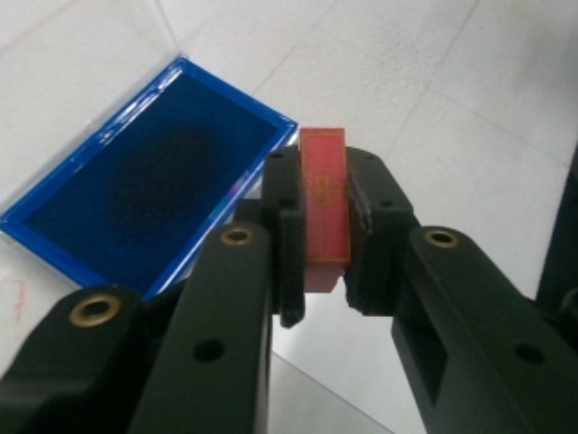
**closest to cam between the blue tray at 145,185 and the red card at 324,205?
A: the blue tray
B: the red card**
B

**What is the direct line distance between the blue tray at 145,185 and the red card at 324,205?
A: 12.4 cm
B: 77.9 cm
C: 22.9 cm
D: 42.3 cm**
A

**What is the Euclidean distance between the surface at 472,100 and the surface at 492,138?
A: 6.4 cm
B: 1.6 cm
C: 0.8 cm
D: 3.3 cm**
D

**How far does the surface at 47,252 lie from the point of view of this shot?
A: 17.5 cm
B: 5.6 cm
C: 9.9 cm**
A

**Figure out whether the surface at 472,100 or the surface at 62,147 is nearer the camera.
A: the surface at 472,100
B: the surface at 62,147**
B

